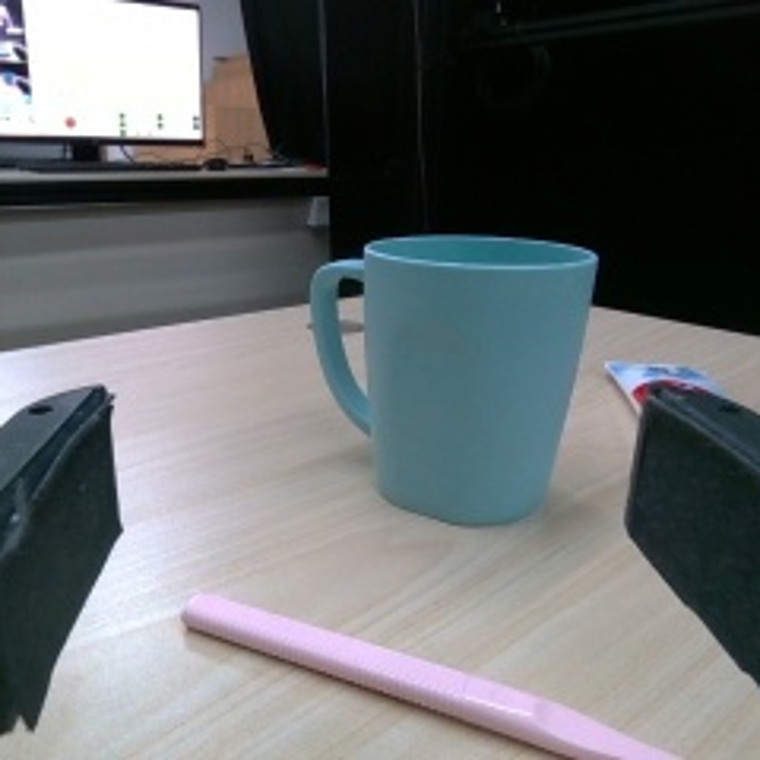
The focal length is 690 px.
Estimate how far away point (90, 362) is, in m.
0.465
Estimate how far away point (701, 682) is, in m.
0.185
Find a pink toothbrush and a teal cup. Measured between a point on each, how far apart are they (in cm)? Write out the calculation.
Pink toothbrush: at (429, 685), depth ≈ 17.7 cm
Teal cup: at (479, 302), depth ≈ 22.9 cm
Gap across the image ≈ 10.8 cm
Depth gap = 22.9 - 17.7 = 5.2 cm
Total distance = √(gap across the image² + depth gap²) = √(10.8² + 5.2²) = 12.0 cm
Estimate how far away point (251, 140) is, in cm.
215.3
